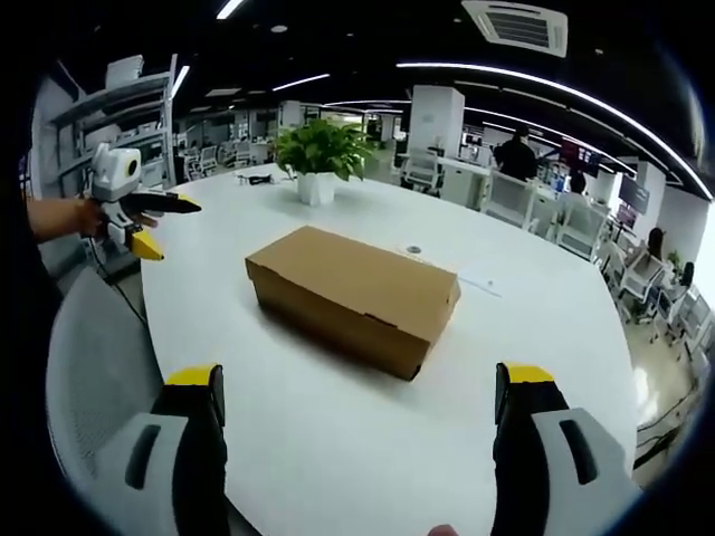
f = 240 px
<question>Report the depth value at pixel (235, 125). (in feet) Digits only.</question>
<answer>18</answer>
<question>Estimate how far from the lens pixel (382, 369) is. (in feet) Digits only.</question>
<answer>1</answer>
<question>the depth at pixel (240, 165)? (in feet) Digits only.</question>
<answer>17</answer>
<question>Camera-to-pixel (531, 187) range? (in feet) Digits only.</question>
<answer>5</answer>
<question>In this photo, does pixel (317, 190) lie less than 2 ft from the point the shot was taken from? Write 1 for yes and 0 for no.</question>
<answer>0</answer>
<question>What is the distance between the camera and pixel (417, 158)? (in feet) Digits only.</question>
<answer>11</answer>
